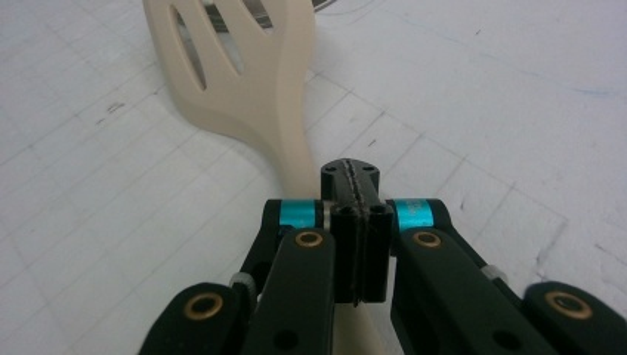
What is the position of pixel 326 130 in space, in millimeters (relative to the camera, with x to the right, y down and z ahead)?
(6, -20, 140)

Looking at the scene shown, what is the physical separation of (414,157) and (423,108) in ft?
0.086

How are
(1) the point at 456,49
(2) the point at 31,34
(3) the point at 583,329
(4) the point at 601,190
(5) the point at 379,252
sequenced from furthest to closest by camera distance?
(2) the point at 31,34, (1) the point at 456,49, (4) the point at 601,190, (5) the point at 379,252, (3) the point at 583,329

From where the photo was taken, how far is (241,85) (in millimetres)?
133

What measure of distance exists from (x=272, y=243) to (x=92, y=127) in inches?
5.18

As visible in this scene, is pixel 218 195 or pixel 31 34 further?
pixel 31 34

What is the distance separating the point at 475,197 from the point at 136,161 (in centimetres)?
14.1

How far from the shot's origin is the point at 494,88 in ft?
0.473

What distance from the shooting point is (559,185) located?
0.118m

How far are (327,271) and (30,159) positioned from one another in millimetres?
163

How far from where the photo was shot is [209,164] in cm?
13.7

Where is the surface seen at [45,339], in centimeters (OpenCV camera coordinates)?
(-9.0, 5.5, 10.7)

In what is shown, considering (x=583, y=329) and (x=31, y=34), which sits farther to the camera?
(x=31, y=34)

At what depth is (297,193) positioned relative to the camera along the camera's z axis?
11.1cm

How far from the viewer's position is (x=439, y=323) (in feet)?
0.167

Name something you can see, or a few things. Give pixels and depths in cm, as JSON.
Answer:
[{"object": "handle", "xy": [296, 159], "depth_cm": 12.4}]

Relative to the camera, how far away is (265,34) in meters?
0.128

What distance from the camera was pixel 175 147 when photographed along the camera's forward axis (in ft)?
0.470
